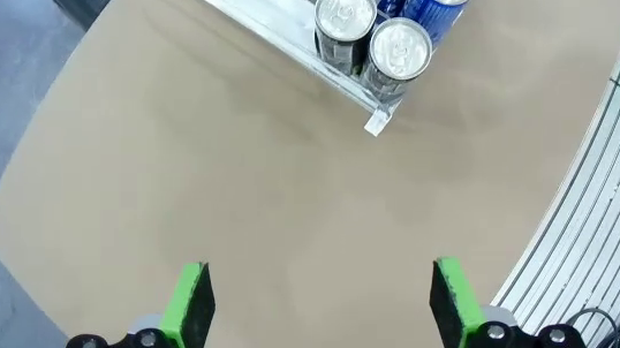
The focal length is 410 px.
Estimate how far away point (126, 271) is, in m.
0.435
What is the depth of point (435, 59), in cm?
46.1
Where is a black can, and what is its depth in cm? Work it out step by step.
Pixel: (346, 12)
Opposite edges: (316, 22), (370, 34)
Size in the image = √((370 - 316)² + (34 - 22)²) = 55 px
Real size ≈ 4.6 cm
Depth = focal length · real size / size in the image = 410 · 4.6 / 55 = 34.3 cm
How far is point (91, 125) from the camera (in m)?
0.456
